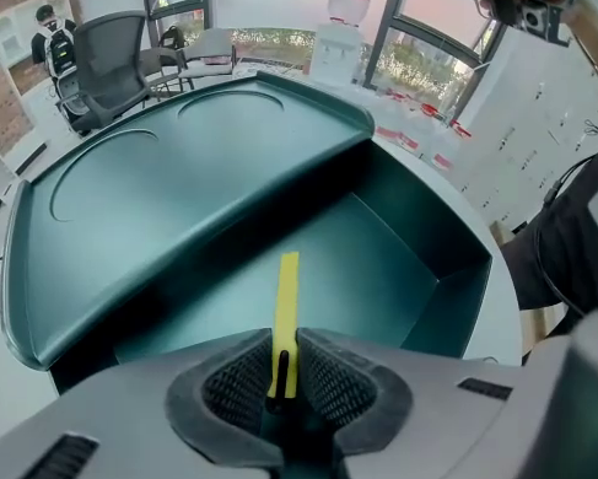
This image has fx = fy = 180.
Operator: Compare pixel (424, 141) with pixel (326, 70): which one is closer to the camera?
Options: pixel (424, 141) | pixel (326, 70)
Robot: pixel (326, 70)
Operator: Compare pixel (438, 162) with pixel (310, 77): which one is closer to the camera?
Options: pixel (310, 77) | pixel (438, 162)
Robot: pixel (310, 77)
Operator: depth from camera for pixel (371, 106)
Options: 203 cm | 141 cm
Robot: 141 cm
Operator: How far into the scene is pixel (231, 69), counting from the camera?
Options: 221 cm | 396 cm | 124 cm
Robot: 124 cm
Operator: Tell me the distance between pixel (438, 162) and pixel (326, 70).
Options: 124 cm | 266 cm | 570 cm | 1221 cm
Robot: 124 cm
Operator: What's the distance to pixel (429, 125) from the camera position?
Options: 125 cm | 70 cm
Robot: 125 cm
